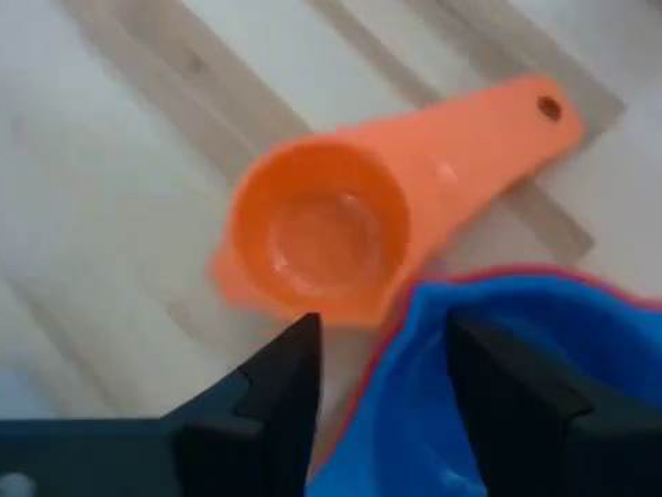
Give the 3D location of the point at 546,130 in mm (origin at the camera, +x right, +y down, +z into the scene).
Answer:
(75, -41, 154)

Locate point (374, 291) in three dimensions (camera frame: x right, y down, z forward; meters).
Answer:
(0.015, 0.015, 0.152)

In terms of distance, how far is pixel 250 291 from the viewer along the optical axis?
14.2 centimetres

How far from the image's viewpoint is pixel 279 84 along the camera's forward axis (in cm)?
18.0

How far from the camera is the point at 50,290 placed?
0.187 m

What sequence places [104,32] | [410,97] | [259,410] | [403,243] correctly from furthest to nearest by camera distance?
[104,32], [410,97], [403,243], [259,410]

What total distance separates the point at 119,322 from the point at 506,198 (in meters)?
0.159

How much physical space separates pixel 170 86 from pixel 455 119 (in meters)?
0.118

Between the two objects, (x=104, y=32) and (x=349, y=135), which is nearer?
(x=349, y=135)

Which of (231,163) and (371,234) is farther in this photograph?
(231,163)

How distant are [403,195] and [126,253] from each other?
0.381 ft

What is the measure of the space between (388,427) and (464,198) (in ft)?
0.242

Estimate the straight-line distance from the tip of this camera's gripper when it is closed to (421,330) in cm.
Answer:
1.0

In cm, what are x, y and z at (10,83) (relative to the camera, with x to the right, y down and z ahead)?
(-14.1, -7.3, 19.8)

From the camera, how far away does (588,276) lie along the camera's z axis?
0.513 ft

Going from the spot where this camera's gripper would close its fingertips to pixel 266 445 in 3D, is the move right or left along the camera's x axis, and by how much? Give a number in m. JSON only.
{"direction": "left", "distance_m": 0.021}

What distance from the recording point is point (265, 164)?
0.488 ft

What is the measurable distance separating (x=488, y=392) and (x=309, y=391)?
33 mm

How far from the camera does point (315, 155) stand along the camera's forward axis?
14.9cm

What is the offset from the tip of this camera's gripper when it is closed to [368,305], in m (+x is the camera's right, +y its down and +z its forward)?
(0.000, -0.001, 0.040)

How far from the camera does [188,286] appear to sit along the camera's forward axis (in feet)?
0.585

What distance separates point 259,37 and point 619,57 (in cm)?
13.8

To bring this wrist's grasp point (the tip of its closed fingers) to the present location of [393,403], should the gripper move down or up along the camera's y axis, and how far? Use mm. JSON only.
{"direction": "down", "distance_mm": 20}

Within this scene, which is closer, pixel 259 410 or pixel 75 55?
pixel 259 410

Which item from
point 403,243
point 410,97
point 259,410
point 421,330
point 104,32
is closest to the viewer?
point 259,410

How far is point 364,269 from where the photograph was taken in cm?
15.7

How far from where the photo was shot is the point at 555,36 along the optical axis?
16.5 centimetres
